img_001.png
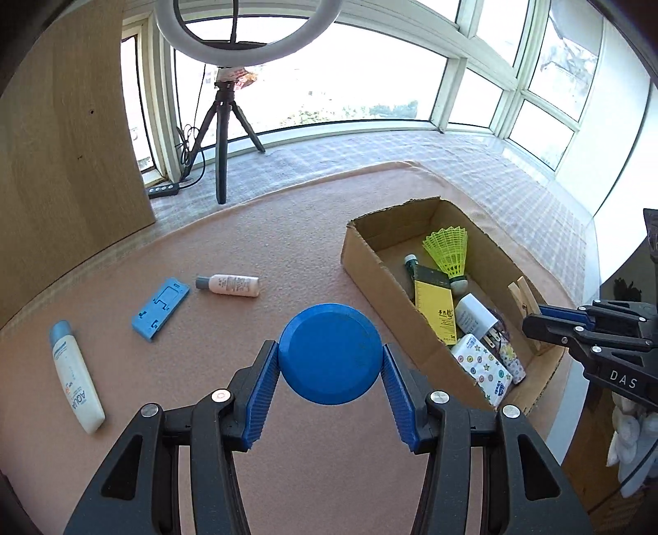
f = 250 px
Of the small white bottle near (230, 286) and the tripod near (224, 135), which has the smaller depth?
the small white bottle
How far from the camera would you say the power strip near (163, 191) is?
35.8 cm
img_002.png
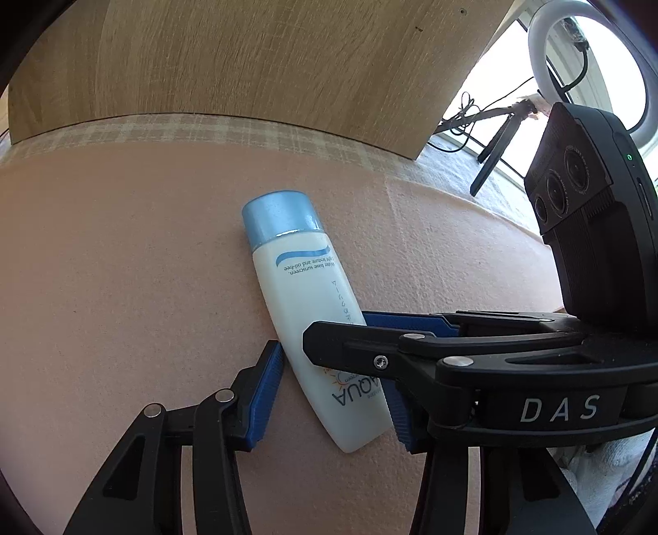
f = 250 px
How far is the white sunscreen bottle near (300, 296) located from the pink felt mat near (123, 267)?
10.6 cm
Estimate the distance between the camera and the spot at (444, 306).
19.4 cm
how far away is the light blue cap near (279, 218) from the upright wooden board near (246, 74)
16.3 cm
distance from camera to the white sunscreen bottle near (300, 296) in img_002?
11.8 cm
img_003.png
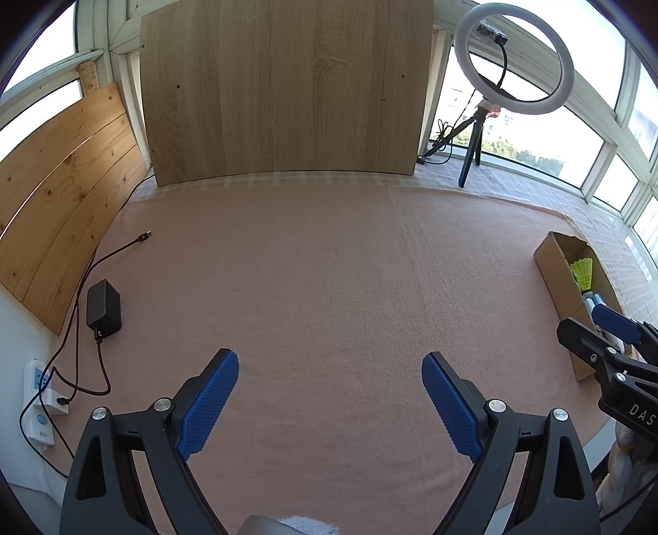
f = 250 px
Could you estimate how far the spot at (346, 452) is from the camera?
19.7 cm
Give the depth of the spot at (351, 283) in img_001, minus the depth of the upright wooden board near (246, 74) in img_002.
13.0 cm
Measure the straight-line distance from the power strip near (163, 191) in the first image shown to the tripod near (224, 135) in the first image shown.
15.4 cm
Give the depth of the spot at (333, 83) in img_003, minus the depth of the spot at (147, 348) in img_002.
24.5 cm
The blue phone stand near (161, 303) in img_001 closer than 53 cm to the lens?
yep
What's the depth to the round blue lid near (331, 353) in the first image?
11.2 cm
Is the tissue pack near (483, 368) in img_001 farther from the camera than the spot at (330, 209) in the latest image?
nope
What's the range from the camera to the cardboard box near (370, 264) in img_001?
24.2 cm
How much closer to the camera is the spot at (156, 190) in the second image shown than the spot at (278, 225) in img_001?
20.1 cm
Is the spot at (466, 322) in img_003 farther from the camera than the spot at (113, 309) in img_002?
yep
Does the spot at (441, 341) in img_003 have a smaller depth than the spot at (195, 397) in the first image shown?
nope
